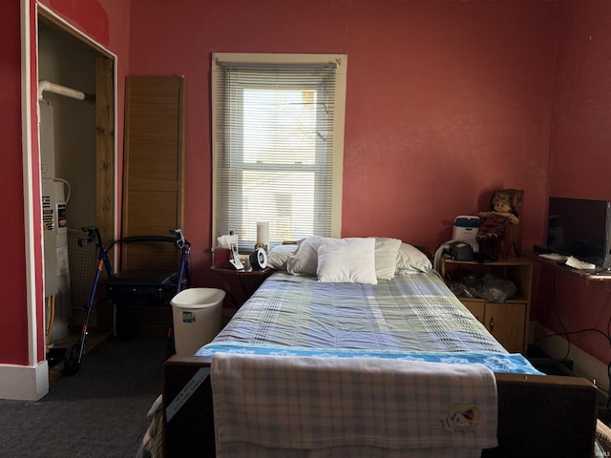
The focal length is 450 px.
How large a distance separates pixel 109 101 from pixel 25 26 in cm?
104

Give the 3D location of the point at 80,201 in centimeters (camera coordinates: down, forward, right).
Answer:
(-22, 365, -182)

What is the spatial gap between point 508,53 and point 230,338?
3.01 meters

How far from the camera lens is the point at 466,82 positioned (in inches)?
137

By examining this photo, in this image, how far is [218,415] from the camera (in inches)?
51.2

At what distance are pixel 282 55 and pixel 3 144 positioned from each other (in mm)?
2009

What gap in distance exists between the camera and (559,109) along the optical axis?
336 cm

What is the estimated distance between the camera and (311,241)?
3344 mm

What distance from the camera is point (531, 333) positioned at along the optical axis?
3.63 metres

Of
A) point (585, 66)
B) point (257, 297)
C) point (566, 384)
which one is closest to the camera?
point (566, 384)

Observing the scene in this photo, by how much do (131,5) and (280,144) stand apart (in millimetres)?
1607

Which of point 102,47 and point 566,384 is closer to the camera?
point 566,384

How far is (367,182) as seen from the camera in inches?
141

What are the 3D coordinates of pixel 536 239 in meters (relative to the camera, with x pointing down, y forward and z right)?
(0.09, 3.59, 1.83)

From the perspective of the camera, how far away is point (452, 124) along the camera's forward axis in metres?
3.51

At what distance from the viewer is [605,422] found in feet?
7.88

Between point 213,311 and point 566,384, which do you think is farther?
point 213,311

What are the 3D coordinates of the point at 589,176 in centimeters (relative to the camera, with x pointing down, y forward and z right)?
(-35, 301, 189)

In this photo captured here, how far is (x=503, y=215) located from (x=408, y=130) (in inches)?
37.8

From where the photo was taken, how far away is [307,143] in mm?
3576

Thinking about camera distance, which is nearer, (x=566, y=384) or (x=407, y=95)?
(x=566, y=384)

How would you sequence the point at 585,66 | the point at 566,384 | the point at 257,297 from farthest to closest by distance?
the point at 585,66 > the point at 257,297 > the point at 566,384

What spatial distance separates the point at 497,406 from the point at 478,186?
8.45ft
